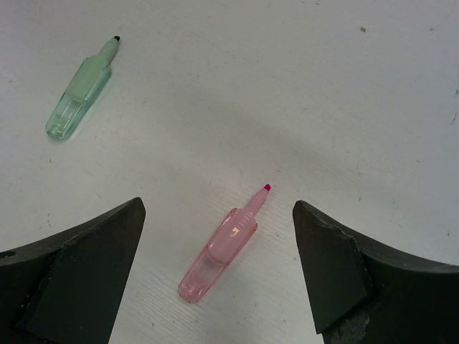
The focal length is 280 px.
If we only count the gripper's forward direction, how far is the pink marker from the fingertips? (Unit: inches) 0.7 in
